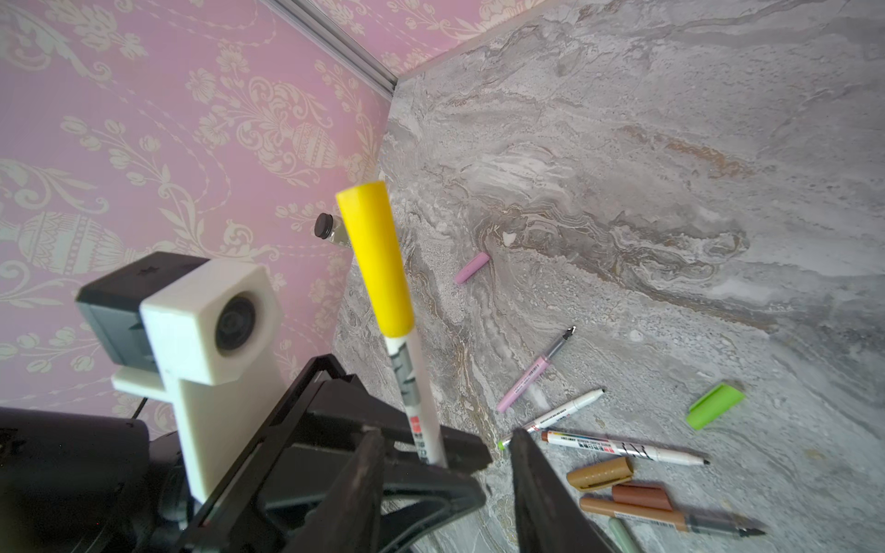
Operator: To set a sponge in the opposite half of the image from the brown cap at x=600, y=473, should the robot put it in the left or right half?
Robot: Left
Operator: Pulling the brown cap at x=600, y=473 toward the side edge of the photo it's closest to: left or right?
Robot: Right
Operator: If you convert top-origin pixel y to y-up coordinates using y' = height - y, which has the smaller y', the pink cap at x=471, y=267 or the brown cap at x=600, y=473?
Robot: The brown cap
